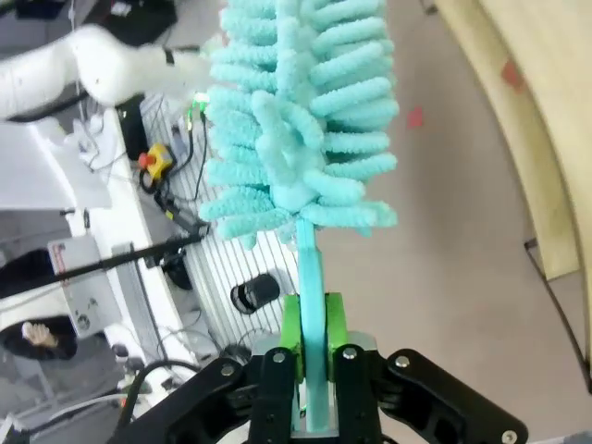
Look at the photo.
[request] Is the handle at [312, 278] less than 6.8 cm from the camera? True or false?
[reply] false
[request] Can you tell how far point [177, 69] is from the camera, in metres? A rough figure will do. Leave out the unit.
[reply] 0.66
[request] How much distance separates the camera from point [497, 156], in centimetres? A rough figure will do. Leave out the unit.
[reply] 42
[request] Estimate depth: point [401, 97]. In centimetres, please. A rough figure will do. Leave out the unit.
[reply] 47
